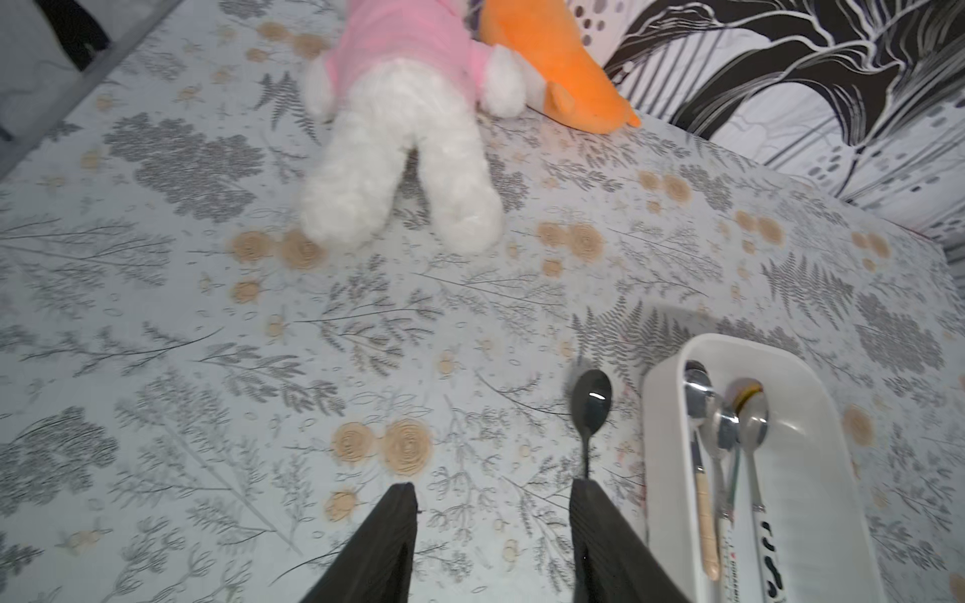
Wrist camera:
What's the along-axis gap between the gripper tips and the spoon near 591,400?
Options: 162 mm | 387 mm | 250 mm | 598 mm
162 mm
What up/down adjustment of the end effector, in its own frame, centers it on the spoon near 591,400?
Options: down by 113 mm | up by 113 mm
down by 113 mm
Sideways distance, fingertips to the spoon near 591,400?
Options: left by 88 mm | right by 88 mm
right by 88 mm
